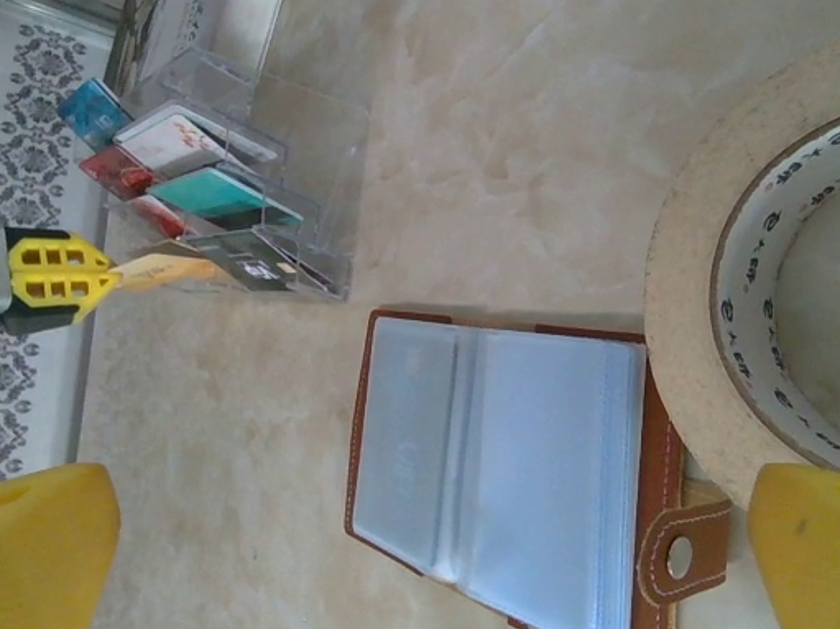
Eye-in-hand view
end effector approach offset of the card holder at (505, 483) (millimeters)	98
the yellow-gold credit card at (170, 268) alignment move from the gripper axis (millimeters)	left by 158, down by 107
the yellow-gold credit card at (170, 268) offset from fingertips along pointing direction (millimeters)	282
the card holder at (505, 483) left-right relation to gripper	right
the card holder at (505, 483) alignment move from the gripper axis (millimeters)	right by 26, down by 97
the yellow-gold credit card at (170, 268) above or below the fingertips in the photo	above
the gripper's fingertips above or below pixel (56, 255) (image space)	below
